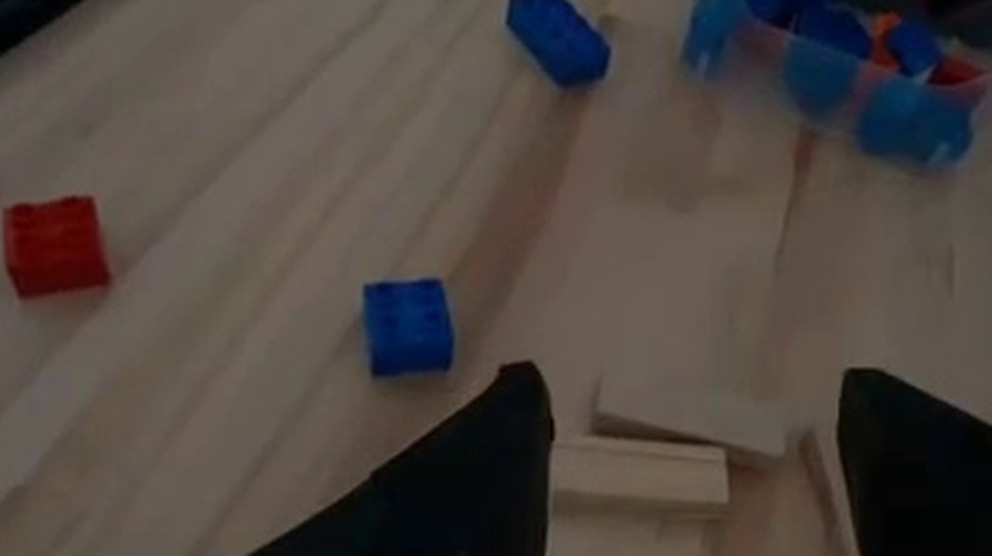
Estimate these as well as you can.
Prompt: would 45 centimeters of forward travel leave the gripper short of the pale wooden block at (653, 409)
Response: no

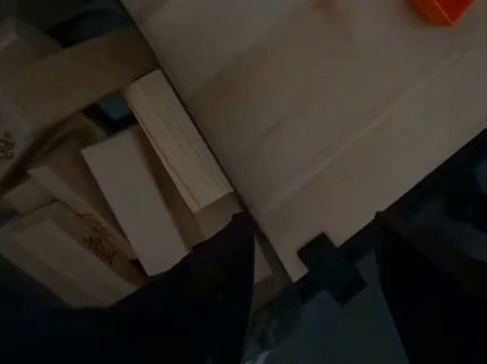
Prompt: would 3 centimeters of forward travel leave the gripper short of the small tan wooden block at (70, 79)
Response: yes

